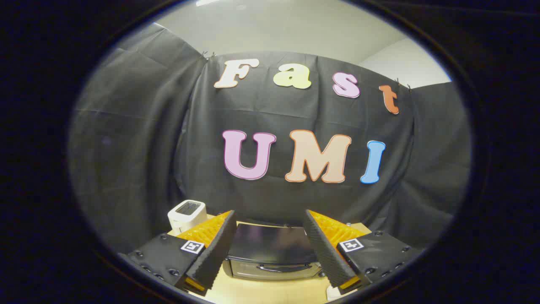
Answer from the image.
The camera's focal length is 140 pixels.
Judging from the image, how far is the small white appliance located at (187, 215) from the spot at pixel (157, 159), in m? approx 0.461 m
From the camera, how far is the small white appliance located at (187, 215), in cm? I'd say 46.8 cm.
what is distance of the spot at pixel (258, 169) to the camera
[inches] Estimated at 29.0 in.
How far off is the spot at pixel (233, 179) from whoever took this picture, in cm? 74.9 cm.
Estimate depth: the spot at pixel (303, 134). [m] 0.707 m from the camera.
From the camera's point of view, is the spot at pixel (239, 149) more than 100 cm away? no
